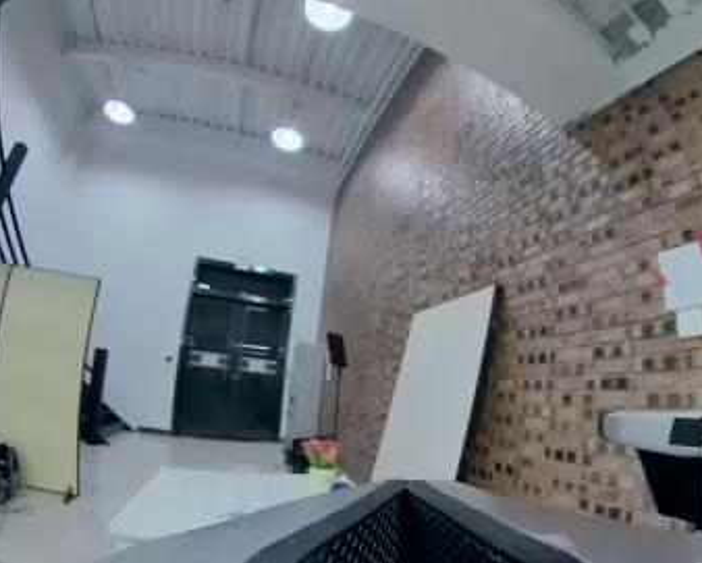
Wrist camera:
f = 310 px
1. Compute the depth of the spot at (586, 231) in camera coordinates.
~1.14 m
2. Of the spot at (497, 404) and the spot at (501, 206), which lies nearer to the camera?
the spot at (497, 404)
3. distance from camera to the spot at (262, 104)?
~5.86 m
4. Which is the closer of the two, the spot at (551, 152) or the spot at (333, 171)?
the spot at (551, 152)
5. how far away is the spot at (551, 152) from the spot at (568, 173)
~0.20 m
6. How far off is the spot at (568, 173) from whoever took this picture?
~1.29 m
